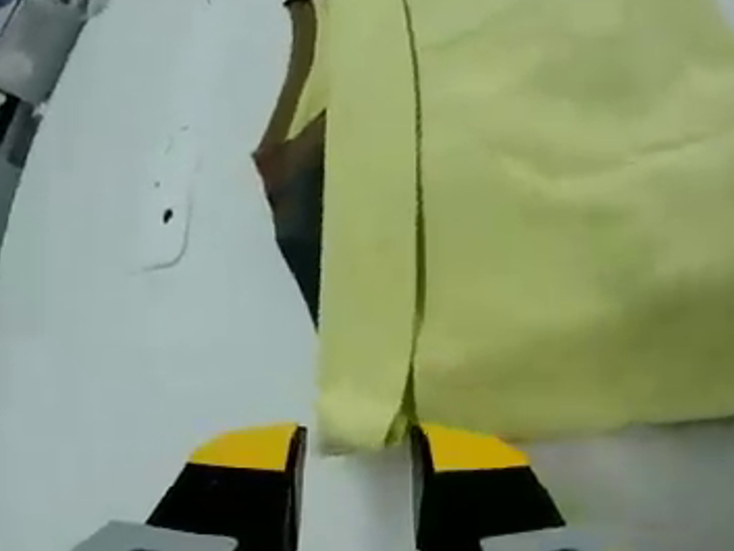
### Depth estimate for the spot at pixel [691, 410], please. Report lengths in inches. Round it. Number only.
4

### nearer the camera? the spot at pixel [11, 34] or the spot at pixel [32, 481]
spot at pixel [32, 481]

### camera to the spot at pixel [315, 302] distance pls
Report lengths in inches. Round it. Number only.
7

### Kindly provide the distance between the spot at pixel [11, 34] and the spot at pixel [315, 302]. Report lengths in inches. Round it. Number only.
91

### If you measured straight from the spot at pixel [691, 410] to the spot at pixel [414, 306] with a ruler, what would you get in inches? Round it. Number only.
4

